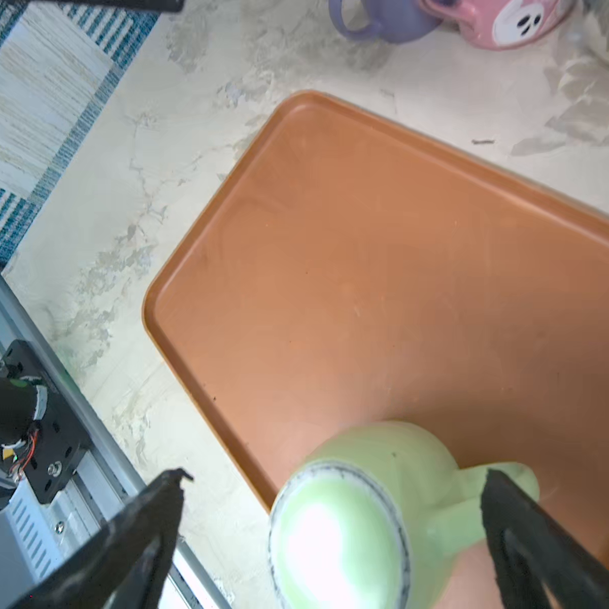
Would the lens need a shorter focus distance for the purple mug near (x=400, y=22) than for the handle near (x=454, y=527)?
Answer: no
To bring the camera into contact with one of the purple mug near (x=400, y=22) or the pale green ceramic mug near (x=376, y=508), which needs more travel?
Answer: the purple mug
